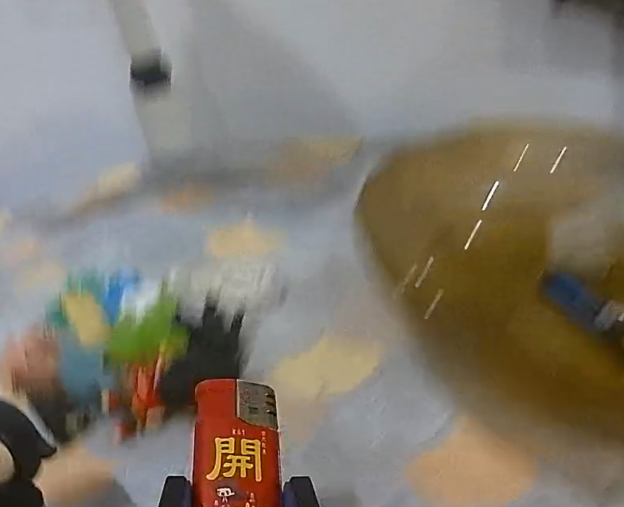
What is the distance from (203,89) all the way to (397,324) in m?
0.323

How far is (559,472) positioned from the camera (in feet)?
0.553

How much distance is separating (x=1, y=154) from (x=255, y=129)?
0.317 meters

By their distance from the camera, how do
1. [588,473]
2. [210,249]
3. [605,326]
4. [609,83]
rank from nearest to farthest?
[588,473], [605,326], [210,249], [609,83]

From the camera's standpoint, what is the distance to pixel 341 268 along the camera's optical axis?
1.027ft

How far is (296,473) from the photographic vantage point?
0.617 feet

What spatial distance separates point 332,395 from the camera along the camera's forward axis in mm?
223

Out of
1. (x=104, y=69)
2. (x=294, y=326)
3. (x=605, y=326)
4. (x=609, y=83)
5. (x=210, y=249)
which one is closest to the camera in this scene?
(x=605, y=326)

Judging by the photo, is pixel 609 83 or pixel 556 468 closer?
pixel 556 468

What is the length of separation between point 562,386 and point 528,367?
0.019 m

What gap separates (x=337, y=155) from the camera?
16.72 inches

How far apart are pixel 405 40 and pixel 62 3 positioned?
33.6 centimetres

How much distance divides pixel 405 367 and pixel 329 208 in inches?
7.16

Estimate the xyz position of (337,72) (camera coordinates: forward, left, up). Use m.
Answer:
(0.445, -0.029, 0.173)

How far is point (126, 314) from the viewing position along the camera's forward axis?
10.29 inches

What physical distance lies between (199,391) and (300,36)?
15.29 inches

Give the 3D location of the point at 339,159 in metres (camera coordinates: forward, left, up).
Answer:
(0.424, -0.025, 0.082)

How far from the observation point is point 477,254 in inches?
11.40

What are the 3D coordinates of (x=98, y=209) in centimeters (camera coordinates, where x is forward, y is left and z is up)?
(42.4, 19.4, 4.7)

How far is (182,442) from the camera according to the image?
209mm

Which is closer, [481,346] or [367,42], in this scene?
[481,346]

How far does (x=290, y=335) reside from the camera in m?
0.265

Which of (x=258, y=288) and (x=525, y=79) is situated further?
(x=525, y=79)
